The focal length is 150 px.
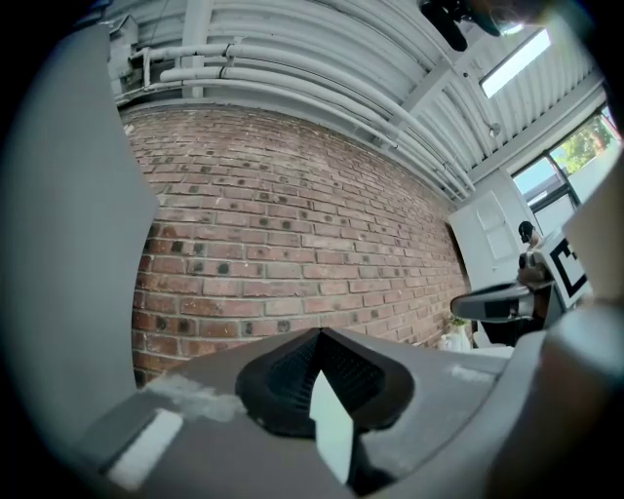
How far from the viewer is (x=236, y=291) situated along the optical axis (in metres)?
0.392

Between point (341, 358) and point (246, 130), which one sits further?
point (246, 130)

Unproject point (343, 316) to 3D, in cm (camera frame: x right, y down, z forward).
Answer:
(9.8, 22.6, 49.2)

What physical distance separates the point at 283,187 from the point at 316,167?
0.875 ft

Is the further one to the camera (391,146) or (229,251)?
(391,146)

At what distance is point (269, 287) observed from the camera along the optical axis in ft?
1.421

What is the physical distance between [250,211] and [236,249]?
156 millimetres

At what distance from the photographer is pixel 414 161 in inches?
48.89

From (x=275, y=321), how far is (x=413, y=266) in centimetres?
77.7

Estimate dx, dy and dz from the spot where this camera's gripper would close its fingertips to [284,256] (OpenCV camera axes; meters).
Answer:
(-0.115, -0.040, 0.377)

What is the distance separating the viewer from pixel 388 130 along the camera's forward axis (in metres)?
0.967

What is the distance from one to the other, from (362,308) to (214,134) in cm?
108.9

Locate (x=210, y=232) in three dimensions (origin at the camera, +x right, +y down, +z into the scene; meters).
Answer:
(-0.344, -0.066, 0.415)

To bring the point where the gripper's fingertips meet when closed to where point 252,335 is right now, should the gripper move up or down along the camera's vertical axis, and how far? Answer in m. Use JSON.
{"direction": "down", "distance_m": 0.183}

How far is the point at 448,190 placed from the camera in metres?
1.748

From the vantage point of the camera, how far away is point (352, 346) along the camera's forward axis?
0.077 meters

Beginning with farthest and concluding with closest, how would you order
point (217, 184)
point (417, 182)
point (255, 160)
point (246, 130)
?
1. point (417, 182)
2. point (246, 130)
3. point (255, 160)
4. point (217, 184)

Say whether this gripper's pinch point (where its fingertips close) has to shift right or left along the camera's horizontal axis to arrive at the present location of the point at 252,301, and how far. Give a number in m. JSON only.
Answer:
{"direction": "left", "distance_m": 0.195}

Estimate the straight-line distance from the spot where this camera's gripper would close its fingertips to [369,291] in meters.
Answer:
0.518

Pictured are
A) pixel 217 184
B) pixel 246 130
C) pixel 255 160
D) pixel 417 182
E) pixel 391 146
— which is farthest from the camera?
pixel 417 182

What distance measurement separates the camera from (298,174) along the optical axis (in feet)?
2.137

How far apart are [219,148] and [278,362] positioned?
845 millimetres

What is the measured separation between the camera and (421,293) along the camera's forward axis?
27.82 inches

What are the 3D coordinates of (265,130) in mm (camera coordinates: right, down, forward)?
(-299, -732, 700)

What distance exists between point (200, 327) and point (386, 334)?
66.0cm

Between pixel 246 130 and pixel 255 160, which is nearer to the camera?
pixel 255 160

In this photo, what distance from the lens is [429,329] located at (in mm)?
641
